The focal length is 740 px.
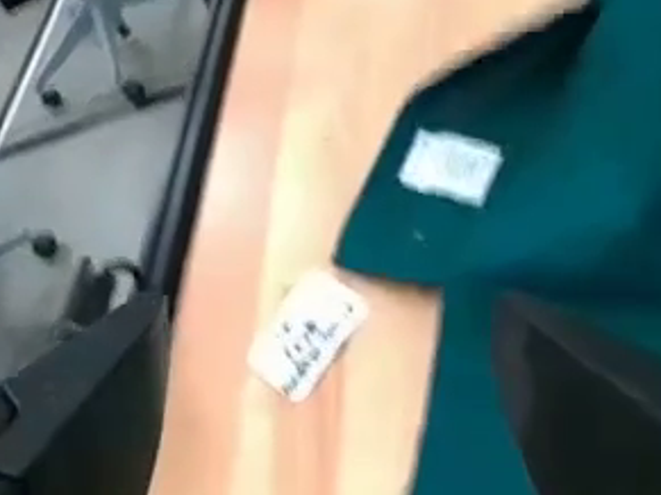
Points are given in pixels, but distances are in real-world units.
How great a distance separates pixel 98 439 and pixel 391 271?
0.241 metres

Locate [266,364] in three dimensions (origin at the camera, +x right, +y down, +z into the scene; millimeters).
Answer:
(-27, 49, 313)

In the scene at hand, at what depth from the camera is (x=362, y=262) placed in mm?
319

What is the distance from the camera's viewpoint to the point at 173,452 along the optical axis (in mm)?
310

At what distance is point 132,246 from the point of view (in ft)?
5.807

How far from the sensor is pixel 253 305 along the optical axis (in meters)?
0.335

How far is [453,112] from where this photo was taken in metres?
0.327

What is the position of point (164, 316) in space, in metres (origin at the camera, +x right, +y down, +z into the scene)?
(-0.022, 0.009, 0.099)

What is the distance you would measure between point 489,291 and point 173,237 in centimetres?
17.6

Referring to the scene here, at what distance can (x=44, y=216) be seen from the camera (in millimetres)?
2037

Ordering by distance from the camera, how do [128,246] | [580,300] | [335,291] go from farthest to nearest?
[128,246] → [335,291] → [580,300]

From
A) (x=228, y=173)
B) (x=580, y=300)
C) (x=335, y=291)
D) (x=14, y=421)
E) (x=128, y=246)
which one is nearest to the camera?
(x=14, y=421)

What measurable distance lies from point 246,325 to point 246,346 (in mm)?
11

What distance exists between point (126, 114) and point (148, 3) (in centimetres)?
55.9

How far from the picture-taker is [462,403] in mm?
265

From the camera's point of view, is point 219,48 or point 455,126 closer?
point 455,126

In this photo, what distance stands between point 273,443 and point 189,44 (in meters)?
2.057

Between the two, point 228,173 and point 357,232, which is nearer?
point 357,232

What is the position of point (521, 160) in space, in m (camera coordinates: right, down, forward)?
(0.076, -0.035, 0.302)

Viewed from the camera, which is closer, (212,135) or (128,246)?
(212,135)

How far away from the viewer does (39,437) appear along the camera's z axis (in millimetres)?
63

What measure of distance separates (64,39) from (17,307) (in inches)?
42.53

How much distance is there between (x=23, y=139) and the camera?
93.03 inches
